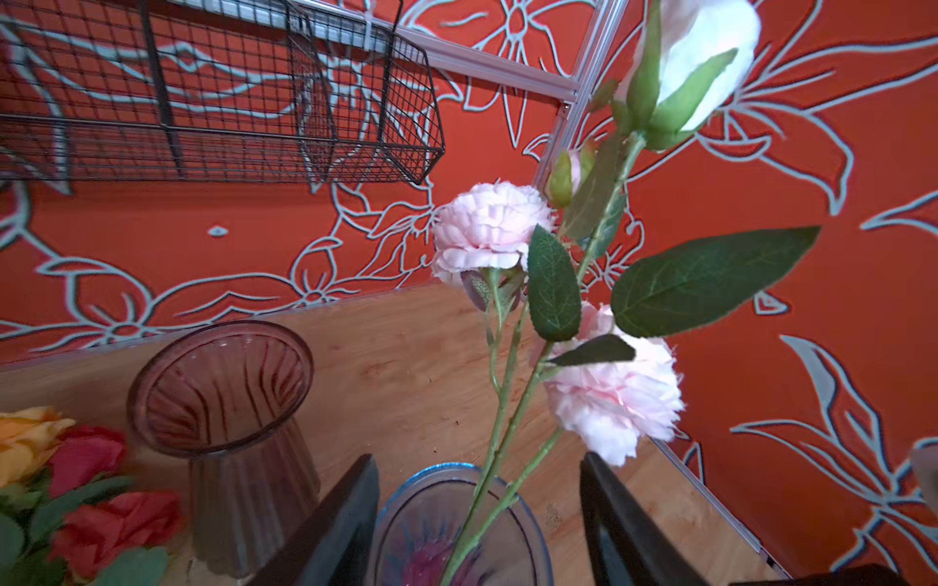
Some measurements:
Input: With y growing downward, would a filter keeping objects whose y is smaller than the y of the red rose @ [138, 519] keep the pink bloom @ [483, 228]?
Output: Yes.
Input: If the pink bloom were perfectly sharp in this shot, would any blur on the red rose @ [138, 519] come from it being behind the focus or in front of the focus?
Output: Behind the focus.
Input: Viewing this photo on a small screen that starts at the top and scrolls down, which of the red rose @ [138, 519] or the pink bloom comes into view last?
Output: The red rose.
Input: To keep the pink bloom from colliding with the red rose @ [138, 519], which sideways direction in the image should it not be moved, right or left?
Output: Left.
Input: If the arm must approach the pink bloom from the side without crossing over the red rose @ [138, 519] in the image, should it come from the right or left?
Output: Right.
